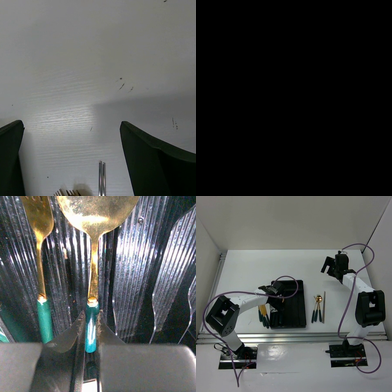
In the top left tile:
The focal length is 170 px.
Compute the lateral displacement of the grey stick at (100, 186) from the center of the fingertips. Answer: That's 4 centimetres right.
